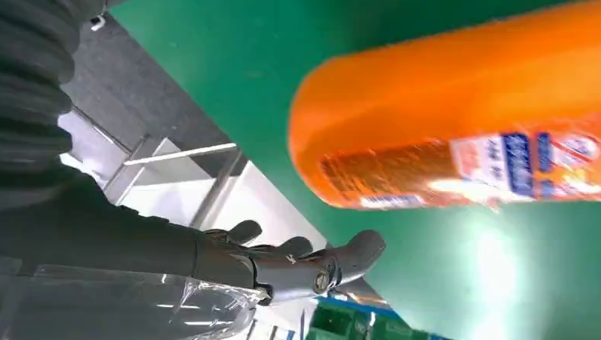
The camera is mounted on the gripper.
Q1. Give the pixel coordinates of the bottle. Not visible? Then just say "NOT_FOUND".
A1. (463, 113)

